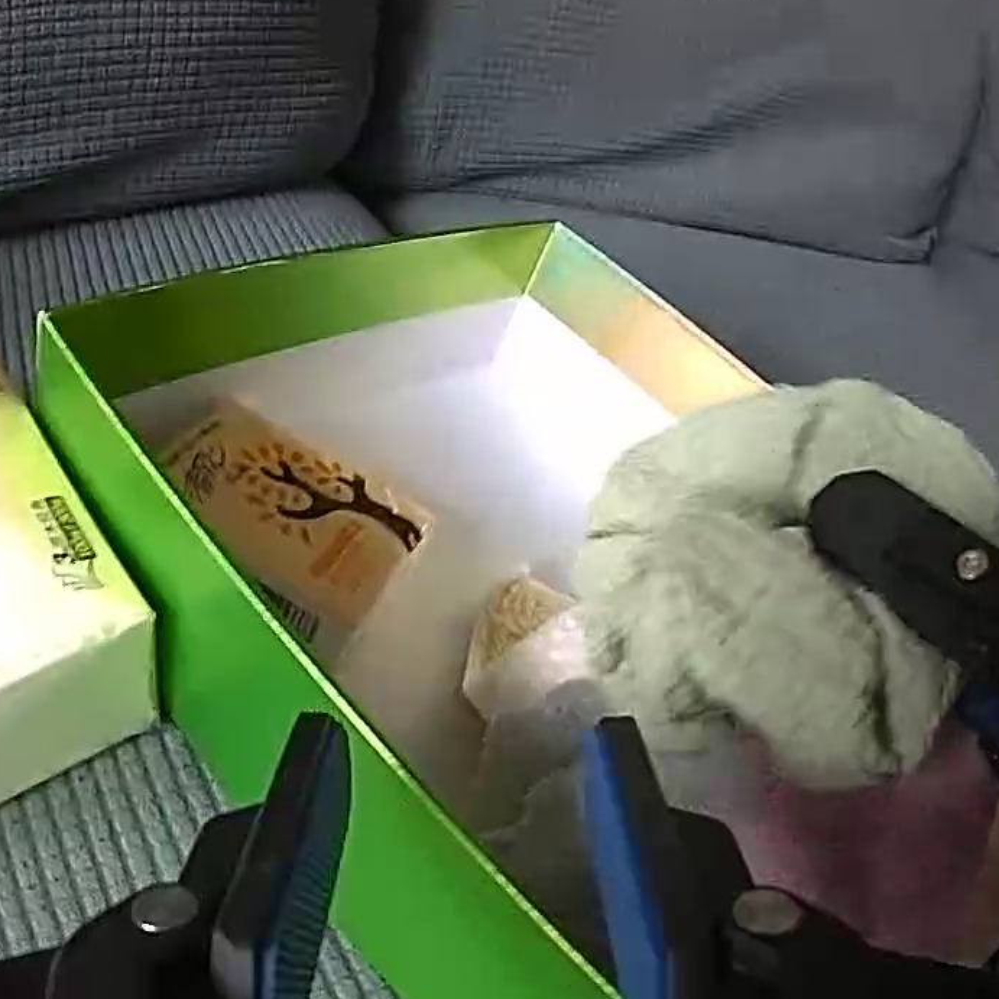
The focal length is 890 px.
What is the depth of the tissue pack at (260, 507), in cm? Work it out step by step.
Physical size ≈ 7.5 cm
Opposite edges: (166, 441), (382, 592)
Size in pixels = √((382 − 166)² + (592 − 441)²) = 264 px
Distance from the camera = focal length × physical size ÷ size in pixels = 890 × 7.5 ÷ 264 = 25.3 cm
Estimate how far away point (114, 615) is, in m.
0.17
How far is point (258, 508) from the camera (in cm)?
24.4
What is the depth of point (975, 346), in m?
0.69
